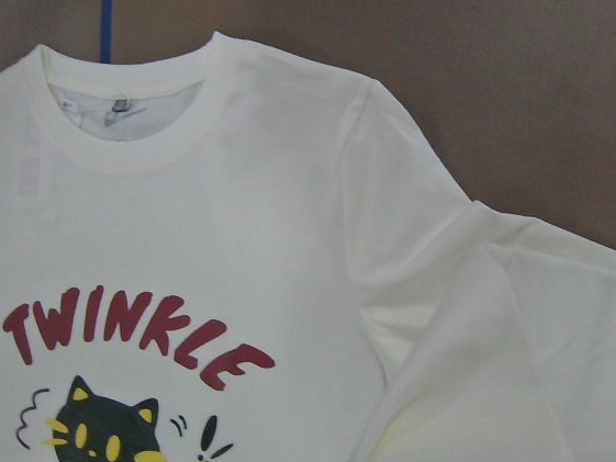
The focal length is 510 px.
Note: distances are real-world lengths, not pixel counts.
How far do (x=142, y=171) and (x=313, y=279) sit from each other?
0.536 feet

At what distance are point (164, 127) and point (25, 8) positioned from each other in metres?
0.18

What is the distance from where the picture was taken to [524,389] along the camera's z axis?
0.913 ft

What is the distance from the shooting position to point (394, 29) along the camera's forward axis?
0.35 meters

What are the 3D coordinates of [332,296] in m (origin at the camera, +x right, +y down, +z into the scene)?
(0.017, 0.046, 0.353)

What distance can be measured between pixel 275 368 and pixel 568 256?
0.21m

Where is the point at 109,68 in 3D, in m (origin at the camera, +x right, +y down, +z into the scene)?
(-0.162, -0.133, 0.417)

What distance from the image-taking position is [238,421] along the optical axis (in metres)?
0.36

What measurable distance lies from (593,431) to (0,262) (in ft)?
1.50

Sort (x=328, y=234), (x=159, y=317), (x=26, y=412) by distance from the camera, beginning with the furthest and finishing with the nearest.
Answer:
1. (x=26, y=412)
2. (x=159, y=317)
3. (x=328, y=234)

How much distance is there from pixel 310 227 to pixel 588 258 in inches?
7.03

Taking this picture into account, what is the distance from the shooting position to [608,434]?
0.921ft

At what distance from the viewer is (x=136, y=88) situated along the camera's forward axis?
0.41 m

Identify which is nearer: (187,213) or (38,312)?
(187,213)

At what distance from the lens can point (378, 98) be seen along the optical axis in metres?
0.35

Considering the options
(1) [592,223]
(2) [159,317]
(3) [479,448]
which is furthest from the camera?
(2) [159,317]

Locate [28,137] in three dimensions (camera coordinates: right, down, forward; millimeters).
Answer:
(-239, -80, 436)

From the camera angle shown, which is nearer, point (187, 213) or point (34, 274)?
point (187, 213)

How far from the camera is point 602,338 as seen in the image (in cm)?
29.1

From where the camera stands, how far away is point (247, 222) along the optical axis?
0.38 meters

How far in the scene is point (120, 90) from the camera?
413 millimetres

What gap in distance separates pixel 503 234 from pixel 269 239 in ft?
0.52
